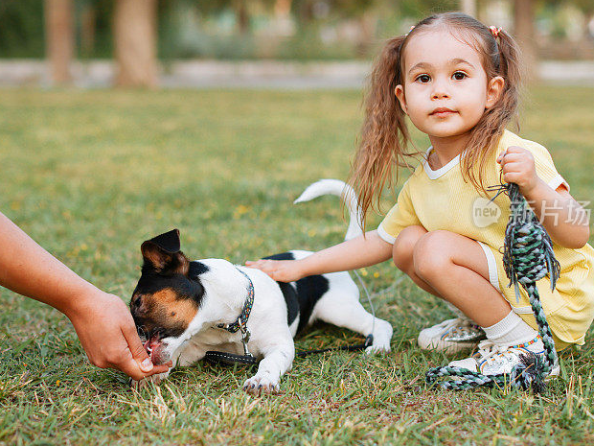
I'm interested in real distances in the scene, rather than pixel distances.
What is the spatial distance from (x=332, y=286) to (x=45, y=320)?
1.39 m

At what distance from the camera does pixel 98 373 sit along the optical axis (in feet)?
9.40

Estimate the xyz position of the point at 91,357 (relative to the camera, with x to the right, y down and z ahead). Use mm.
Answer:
(-715, 467, 2557)

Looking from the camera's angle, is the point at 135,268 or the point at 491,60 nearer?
the point at 491,60

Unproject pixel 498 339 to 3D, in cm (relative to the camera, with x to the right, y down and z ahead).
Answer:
(78, 45, 285)

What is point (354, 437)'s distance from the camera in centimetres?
234

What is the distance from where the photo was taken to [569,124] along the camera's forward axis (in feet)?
39.1

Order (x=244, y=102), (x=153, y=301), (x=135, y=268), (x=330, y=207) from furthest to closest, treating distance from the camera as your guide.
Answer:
(x=244, y=102) > (x=330, y=207) > (x=135, y=268) > (x=153, y=301)

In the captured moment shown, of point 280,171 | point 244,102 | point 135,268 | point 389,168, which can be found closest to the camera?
point 389,168

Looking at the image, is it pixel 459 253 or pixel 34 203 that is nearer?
pixel 459 253

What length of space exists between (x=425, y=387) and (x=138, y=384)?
1056 mm

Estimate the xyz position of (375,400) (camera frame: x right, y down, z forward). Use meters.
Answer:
(0.28, 0.63, 2.61)

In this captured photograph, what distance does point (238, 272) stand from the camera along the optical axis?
9.32 feet

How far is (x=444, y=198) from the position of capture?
2872mm

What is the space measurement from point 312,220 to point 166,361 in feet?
9.63

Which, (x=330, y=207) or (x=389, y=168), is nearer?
(x=389, y=168)

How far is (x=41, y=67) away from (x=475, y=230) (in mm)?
28343

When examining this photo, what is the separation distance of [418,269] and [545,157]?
24.6 inches

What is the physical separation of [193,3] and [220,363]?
26.9 meters

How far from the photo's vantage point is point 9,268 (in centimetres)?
239

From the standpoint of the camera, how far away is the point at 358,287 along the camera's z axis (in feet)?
12.5

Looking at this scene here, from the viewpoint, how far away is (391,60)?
9.78 ft

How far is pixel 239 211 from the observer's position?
18.6 ft
